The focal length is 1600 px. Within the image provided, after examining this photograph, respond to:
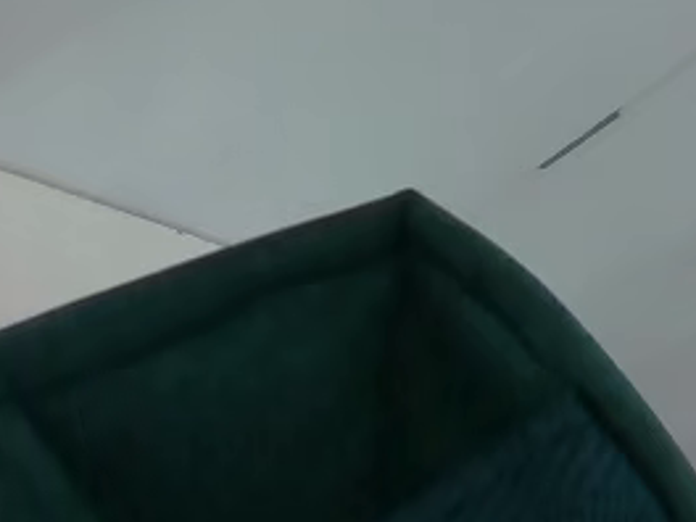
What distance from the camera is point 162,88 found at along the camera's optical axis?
0.53 m

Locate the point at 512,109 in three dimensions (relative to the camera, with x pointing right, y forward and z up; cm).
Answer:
(6.7, 65.6, 6.2)

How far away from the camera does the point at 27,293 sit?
511 mm

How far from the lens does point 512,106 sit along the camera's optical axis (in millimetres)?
654

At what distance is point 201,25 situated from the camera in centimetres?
50.9

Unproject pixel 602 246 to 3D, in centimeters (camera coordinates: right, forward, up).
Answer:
(13.2, 83.7, 0.8)

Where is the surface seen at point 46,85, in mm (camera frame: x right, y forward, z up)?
(-95, 502, 55)

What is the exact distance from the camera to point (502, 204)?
73.5cm

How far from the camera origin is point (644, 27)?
0.64 meters

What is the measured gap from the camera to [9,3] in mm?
459

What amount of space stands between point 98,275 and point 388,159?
14.4 cm

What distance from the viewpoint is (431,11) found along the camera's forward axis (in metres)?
0.56

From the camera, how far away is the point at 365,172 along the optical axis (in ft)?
2.13
